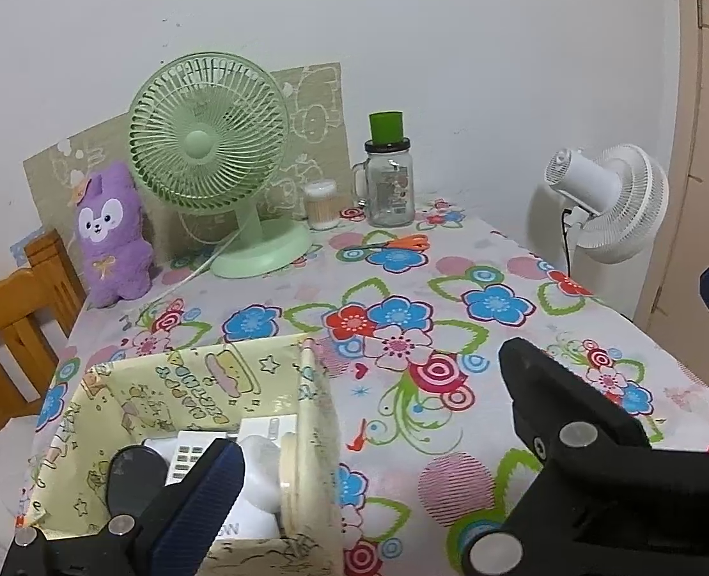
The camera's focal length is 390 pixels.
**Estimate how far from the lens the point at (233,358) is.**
about 266 mm

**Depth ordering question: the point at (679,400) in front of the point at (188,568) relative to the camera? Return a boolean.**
false

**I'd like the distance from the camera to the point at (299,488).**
about 165 mm

